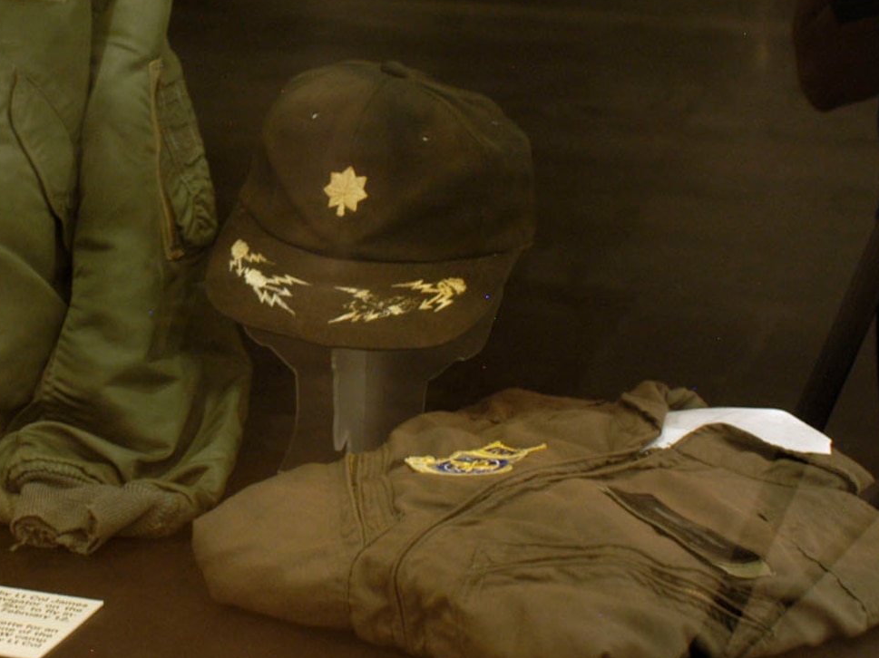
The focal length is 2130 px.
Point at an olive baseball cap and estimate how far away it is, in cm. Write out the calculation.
Position in the image: (376, 212)
Endpoints: (209, 295), (525, 136)
Size in the image = √((525 − 209)² + (295 − 136)²) = 354 px
Actual size ≈ 21.9 cm
Distance from the camera = focal length × actual size ÷ size in the image = 2130 × 21.9 ÷ 354 = 131.8 cm
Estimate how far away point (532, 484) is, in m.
1.209
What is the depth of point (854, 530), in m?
1.108
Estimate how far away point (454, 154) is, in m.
1.319
